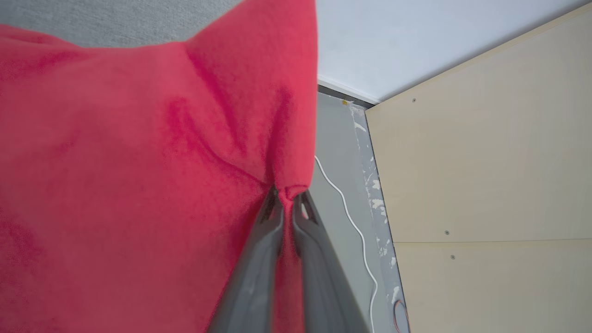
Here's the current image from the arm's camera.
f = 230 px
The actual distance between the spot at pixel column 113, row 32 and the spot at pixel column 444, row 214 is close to 886 mm.
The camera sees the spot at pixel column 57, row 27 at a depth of 133 mm.
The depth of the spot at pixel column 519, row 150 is 599 mm.
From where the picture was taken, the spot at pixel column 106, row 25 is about 154 mm away.
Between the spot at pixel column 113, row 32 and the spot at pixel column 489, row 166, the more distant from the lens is the spot at pixel column 489, row 166.
